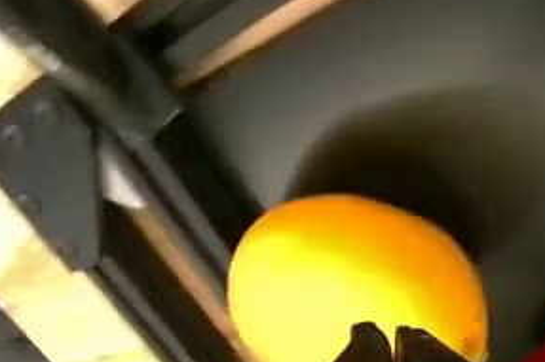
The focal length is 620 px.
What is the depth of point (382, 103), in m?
0.17
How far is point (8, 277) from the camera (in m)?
0.30
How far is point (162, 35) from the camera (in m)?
0.16
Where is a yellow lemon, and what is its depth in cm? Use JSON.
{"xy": [340, 264], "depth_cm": 14.7}
